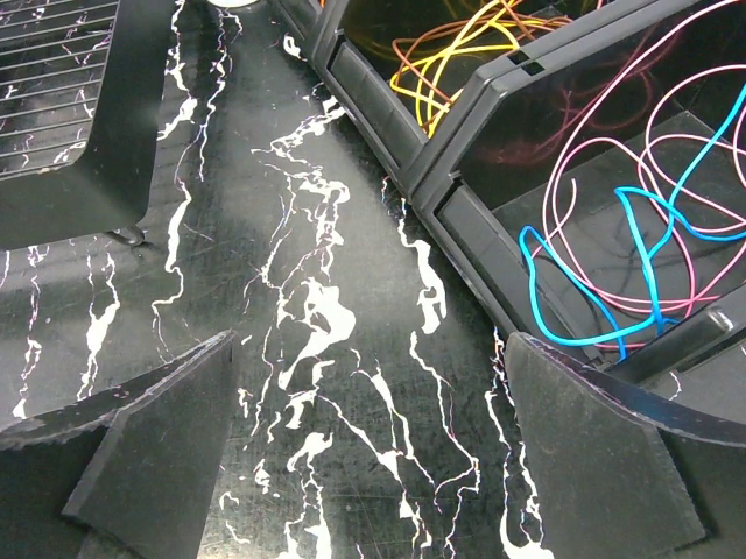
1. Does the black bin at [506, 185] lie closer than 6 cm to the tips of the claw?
No.
